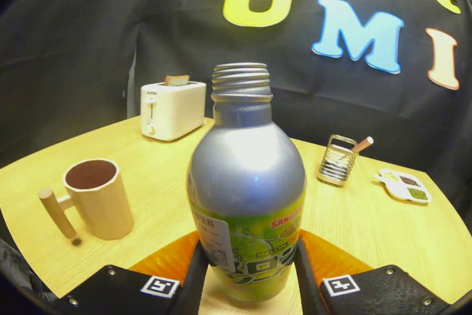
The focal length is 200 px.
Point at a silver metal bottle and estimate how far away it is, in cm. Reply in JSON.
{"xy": [247, 180], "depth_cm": 7.9}
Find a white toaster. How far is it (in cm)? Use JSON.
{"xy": [172, 104], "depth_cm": 51.1}
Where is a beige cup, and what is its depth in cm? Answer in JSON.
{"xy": [92, 177], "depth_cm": 23.5}
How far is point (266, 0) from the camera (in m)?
0.574
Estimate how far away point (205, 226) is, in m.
0.091
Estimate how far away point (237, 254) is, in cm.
9.2
